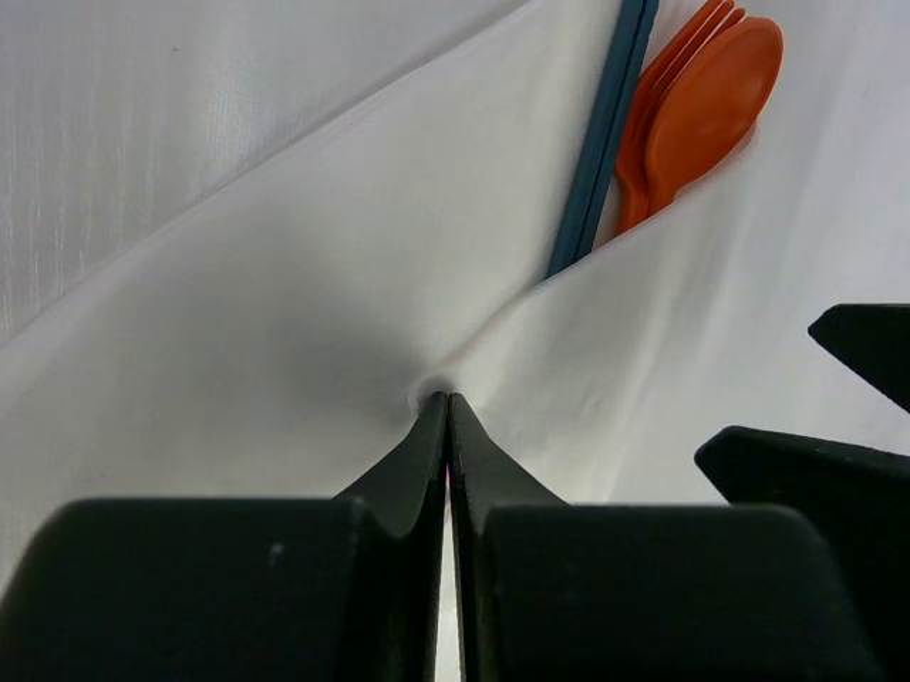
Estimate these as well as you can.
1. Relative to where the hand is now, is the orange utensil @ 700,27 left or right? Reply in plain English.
Relative to the end effector, the orange utensil @ 700,27 falls on the right.
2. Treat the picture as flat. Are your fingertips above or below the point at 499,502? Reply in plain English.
The fingertips appear above the point at 499,502 in the picture.
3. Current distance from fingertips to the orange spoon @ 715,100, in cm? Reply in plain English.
Right now, the orange spoon @ 715,100 is 11.2cm from the gripper tips.
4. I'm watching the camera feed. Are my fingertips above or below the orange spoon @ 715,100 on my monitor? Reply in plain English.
The fingertips appear below the orange spoon @ 715,100 in the 2D image.
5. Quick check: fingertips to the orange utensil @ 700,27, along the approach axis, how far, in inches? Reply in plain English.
Ignoring sideways offset, the orange utensil @ 700,27 is ahead of the fingertips along the gripper's axis by 2.9in.
